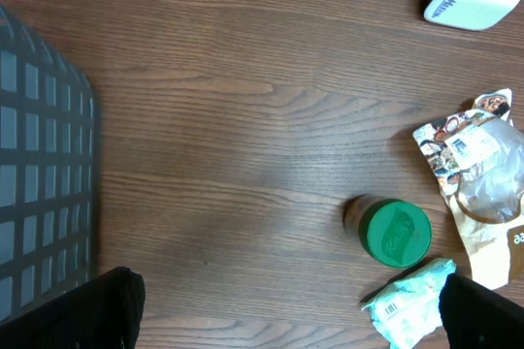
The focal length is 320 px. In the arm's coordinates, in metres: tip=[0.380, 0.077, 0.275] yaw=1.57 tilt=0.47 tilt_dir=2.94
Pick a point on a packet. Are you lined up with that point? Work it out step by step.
Packet: pixel (500, 188)
Where the gripper would land: (266, 204)
Error right in the image ≈ 0.266 m
Error up in the image ≈ 0.020 m
Image right, in the arm's axes = (cos(yaw), sin(yaw)) = (cos(1.57), sin(1.57)) = (0.001, 1.000)
Image up, in the arm's axes = (-sin(yaw), cos(yaw)) = (-1.000, 0.001)
Move = error right · image right + error up · image up = 0.266 · (0.001, 1.000) + 0.020 · (-1.000, 0.001) = (-0.020, 0.266) m
Target = tip + move = (0.380, 0.077) + (-0.020, 0.266) = (0.360, 0.343) m
Length of the move = √((-0.020)² + 0.266²) = 0.267 m
Lined up (within 0.02 m)? 0.267 ≥ 0.02, so no
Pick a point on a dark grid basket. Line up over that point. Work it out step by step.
Dark grid basket: pixel (39, 115)
Where the gripper would land: (266, 204)
Error right in the image ≈ -0.165 m
Error up in the image ≈ 0.075 m
Image right, in the arm's axes = (cos(yaw), sin(yaw)) = (cos(1.57), sin(1.57)) = (0.001, 1.000)
Image up, in the arm's axes = (-sin(yaw), cos(yaw)) = (-1.000, 0.001)
Move = error right · image right + error up · image up = -0.165 · (0.001, 1.000) + 0.075 · (-1.000, 0.001) = (-0.075, -0.165) m
Target = tip + move = (0.380, 0.077) + (-0.075, -0.165) = (0.305, -0.088) m
Length of the move = √((-0.075)² + (-0.165)²) = 0.181 m
Lined up to begin with (within 0.02 m)? 0.181 ≥ 0.02, so no
